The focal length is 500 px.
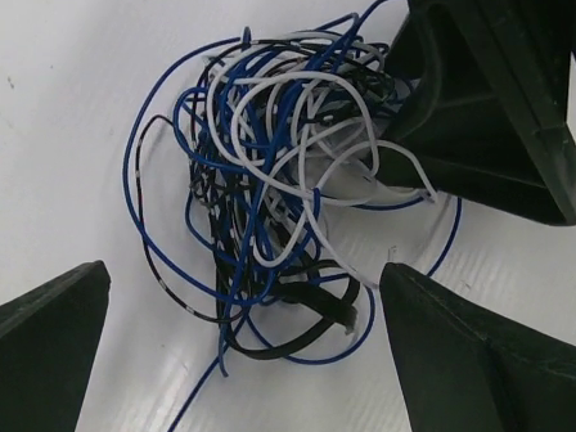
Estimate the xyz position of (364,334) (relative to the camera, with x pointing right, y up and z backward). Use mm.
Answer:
(31, -49, -209)

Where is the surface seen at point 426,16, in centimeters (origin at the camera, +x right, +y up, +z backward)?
(2.7, 3.9, -10.0)

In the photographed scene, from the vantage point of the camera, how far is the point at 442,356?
0.311ft

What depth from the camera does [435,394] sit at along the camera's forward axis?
0.325 ft

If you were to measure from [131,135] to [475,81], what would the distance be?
0.483ft

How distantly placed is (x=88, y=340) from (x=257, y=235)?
0.258 feet

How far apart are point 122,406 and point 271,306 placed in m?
0.072

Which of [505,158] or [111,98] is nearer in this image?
[505,158]

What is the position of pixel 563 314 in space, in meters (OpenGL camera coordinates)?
(0.117, -0.042, -0.217)

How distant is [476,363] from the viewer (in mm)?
80

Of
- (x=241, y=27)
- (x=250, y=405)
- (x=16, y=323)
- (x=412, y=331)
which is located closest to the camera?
(x=16, y=323)

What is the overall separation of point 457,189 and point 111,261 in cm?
13.9

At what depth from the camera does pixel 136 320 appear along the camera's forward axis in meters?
0.204

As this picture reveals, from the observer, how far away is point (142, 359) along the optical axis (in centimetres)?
20.2

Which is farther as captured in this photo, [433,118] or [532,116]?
[433,118]

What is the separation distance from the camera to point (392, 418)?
0.206 metres

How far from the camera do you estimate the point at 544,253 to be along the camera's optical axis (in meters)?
0.221

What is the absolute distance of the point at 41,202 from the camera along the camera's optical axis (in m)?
0.209

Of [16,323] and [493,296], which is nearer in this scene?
[16,323]

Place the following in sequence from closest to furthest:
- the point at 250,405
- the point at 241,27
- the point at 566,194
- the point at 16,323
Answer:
the point at 16,323 → the point at 566,194 → the point at 250,405 → the point at 241,27

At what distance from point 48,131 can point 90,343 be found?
12.4 centimetres

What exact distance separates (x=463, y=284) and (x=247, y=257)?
94 mm

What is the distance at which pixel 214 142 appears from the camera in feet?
0.620
